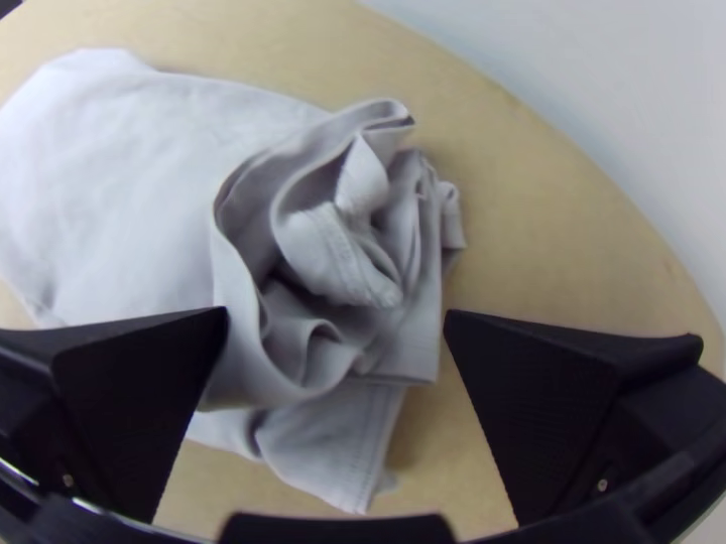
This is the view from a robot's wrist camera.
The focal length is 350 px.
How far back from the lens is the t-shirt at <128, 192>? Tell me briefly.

Along the camera's viewing axis, the t-shirt at <128, 192> is 0.151 meters out.

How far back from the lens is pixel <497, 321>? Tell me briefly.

Along the camera's viewing axis, pixel <497, 321> is 0.084 meters out.

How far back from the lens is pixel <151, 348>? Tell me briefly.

Along the camera's viewing axis, pixel <151, 348> is 0.064 meters out.

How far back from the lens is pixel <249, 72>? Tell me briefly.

Along the camera's viewing axis, pixel <249, 72> is 0.213 meters out.

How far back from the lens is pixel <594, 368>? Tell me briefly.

Along the camera's viewing axis, pixel <594, 368> is 0.049 meters out.

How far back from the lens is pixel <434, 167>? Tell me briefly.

Along the camera's viewing axis, pixel <434, 167> is 0.232 meters out.

